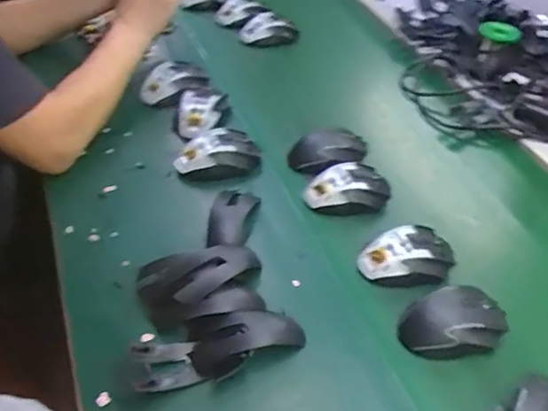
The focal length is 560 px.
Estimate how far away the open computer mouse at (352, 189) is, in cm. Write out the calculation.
Edge pixels: (301, 197), (390, 187)
Physical size ≈ 12.4 cm
Apparent size = sqrt((390 - 301)^2 + (197 - 187)^2) = 90 px
Depth = focal length * physical size / apparent size = 560 * 12.4 / 90 = 77.2 cm
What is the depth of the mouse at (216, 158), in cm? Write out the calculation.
Edge pixels: (173, 164), (259, 150)
Physical size ≈ 12.4 cm
Apparent size = sqrt((259 - 173)^2 + (164 - 150)^2) = 87 px
Depth = focal length * physical size / apparent size = 560 * 12.4 / 87 = 79.8 cm
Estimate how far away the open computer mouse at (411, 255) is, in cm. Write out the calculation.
Edge pixels: (356, 262), (453, 251)
Physical size ≈ 12.0 cm
Apparent size = sqrt((453 - 356)^2 + (262 - 251)^2) = 98 px
Depth = focal length * physical size / apparent size = 560 * 12.0 / 98 = 68.6 cm
